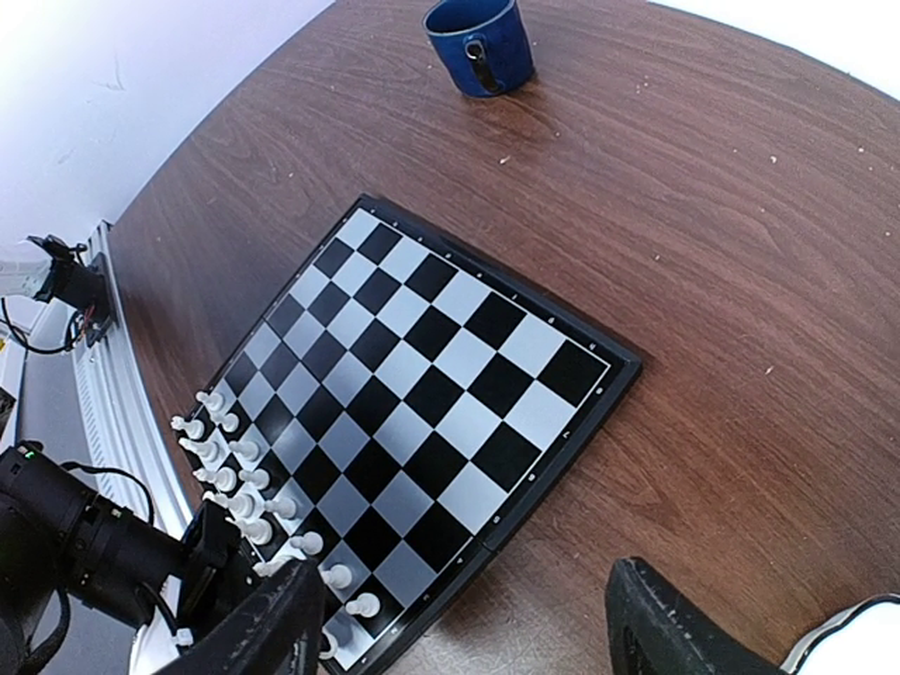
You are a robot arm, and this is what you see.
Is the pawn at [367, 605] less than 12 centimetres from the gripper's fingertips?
No.

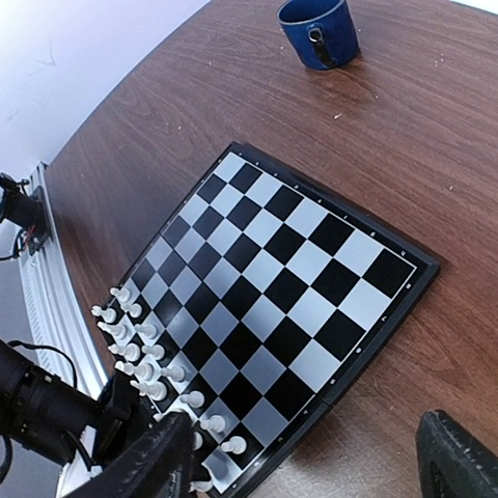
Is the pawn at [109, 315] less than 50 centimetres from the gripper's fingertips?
Yes.

